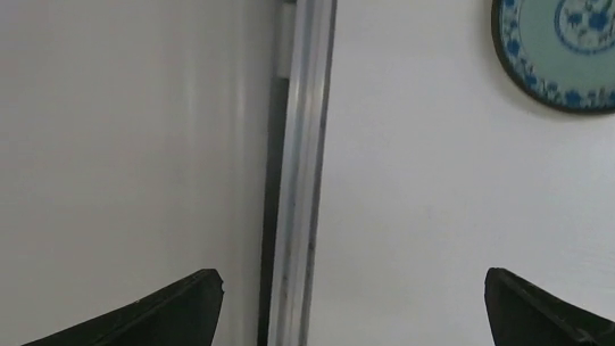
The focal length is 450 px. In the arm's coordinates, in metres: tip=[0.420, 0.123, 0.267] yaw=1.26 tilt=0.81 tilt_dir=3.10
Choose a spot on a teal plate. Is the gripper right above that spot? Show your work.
Teal plate: pixel (609, 24)
Where the gripper would land: (439, 215)
Offset right in the image ≈ 0.125 m
Offset up in the image ≈ 0.144 m
Image right, in the arm's axes = (cos(yaw), sin(yaw)) = (cos(1.26), sin(1.26)) = (0.306, 0.952)
Image up, in the arm's axes = (-sin(yaw), cos(yaw)) = (-0.952, 0.306)
Move = offset right * image right + offset up * image up = 0.125 * (0.306, 0.952) + 0.144 * (-0.952, 0.306) = (-0.099, 0.163) m
Target = tip + move = (0.420, 0.123) + (-0.099, 0.163) = (0.321, 0.286) m
Length of the move = sqrt((-0.099)^2 + 0.163^2) = 0.191 m
Lined up (within 0.02 m)? 0.191 >= 0.02, so no
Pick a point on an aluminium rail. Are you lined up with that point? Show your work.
Aluminium rail: pixel (297, 178)
Where the gripper would land: (439, 215)
Offset right in the image ≈ -0.137 m
Offset up in the image ≈ 0.034 m
Image right, in the arm's axes = (cos(yaw), sin(yaw)) = (cos(1.26), sin(1.26)) = (0.306, 0.952)
Image up, in the arm's axes = (-sin(yaw), cos(yaw)) = (-0.952, 0.306)
Move = offset right * image right + offset up * image up = -0.137 * (0.306, 0.952) + 0.034 * (-0.952, 0.306) = (-0.074, -0.120) m
Target = tip + move = (0.420, 0.123) + (-0.074, -0.120) = (0.346, 0.003) m
Length of the move = sqrt((-0.074)^2 + (-0.120)^2) = 0.141 m
Lined up (within 0.02 m)? 0.141 >= 0.02, so no
